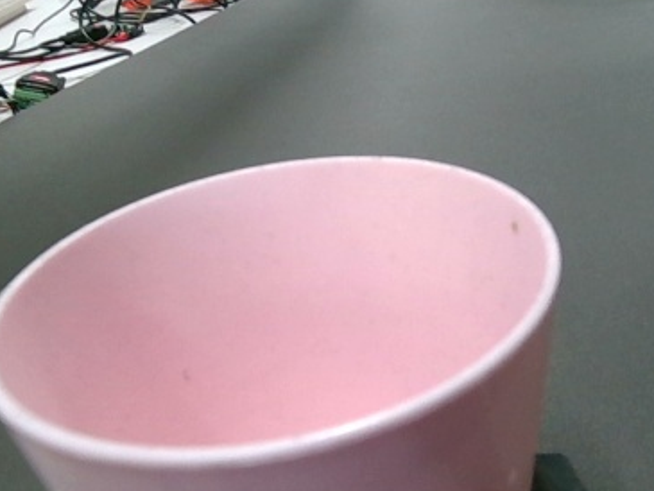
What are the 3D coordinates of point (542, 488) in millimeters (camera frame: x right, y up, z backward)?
(42, -48, -133)

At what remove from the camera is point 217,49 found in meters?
0.718

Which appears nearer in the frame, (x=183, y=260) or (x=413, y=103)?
(x=183, y=260)

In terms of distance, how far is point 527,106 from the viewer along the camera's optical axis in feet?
1.328

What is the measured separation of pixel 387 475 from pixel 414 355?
7.3 centimetres

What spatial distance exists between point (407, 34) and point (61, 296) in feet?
1.886

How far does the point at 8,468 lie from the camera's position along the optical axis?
19.0 cm

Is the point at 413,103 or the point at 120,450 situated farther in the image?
the point at 413,103

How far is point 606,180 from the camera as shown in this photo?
0.970 ft

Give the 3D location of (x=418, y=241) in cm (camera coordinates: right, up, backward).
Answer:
(2.1, 0.1, -15.4)

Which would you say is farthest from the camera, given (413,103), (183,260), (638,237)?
(413,103)

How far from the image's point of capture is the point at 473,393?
0.304 feet

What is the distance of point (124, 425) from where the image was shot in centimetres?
14.5

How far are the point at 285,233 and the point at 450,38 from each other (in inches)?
19.55

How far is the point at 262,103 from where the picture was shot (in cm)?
49.9

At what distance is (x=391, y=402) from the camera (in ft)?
0.555

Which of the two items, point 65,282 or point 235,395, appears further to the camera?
point 235,395

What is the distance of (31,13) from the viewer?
54.50 inches

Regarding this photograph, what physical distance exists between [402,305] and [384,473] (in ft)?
0.241

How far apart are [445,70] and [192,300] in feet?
1.307

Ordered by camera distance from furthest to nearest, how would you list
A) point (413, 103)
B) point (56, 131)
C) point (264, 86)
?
point (264, 86), point (56, 131), point (413, 103)

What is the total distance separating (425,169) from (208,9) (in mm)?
1024

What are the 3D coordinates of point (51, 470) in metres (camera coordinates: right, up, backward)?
(-0.037, -0.031, -0.097)
